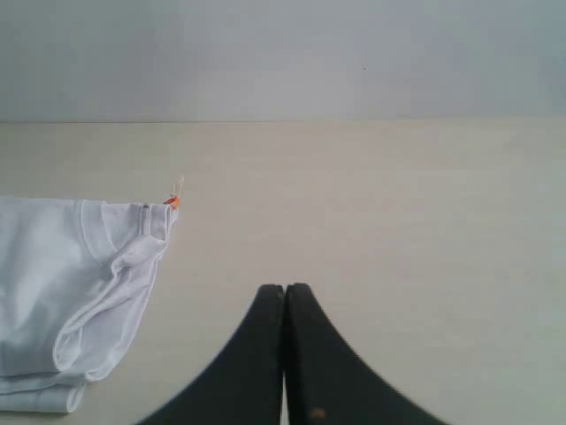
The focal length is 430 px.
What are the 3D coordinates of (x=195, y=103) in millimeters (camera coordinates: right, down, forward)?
(-133, -144, 676)

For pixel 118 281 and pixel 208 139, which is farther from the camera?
pixel 208 139

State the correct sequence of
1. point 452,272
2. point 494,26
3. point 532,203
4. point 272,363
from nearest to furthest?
point 272,363, point 452,272, point 532,203, point 494,26

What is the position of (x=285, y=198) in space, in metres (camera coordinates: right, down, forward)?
(0.004, 0.003, 0.493)

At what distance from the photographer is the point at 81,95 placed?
681 mm

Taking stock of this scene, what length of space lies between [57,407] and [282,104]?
49.5 cm

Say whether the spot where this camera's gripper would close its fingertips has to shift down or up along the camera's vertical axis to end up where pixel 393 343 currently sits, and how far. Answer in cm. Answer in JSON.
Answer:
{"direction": "down", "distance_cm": 7.6}

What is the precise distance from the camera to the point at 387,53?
24.05 inches

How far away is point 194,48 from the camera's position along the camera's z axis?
62.2 cm

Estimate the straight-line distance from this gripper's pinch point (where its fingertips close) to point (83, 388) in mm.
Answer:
248

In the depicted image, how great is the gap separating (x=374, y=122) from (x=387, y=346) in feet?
1.356

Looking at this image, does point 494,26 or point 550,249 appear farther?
point 494,26

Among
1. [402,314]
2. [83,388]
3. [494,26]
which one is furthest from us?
[494,26]

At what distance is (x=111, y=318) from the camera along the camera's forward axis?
1.158 feet

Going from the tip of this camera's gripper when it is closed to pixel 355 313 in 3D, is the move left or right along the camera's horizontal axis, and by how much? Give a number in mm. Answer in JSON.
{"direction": "right", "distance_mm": 58}

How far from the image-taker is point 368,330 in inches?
13.23

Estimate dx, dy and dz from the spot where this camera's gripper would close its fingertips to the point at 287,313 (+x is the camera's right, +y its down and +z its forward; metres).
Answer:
(0.000, -0.007, -0.022)

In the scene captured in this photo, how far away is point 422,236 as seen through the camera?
1.407ft

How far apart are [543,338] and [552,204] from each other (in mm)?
199

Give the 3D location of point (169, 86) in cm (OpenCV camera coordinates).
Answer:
(-16.9, -16.6, 66.1)

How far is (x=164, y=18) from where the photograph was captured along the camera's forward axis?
23.58 inches

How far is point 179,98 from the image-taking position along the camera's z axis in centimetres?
67.3

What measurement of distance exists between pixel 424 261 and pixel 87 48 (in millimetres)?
543

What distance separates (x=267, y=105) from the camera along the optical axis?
2.203 ft

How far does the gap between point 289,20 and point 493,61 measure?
287 millimetres

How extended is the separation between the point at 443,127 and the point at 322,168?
0.217 meters
